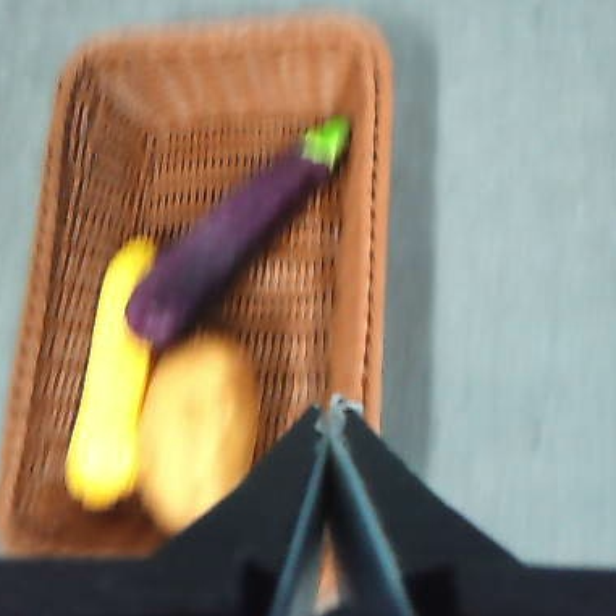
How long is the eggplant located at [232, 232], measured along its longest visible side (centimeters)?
17.0 cm
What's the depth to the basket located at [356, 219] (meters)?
0.390 m
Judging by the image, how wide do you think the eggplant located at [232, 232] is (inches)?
1.3 in
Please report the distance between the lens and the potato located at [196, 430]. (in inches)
13.9 in
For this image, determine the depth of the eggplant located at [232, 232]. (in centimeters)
38.4 cm
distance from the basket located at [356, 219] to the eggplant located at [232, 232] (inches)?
2.6 in
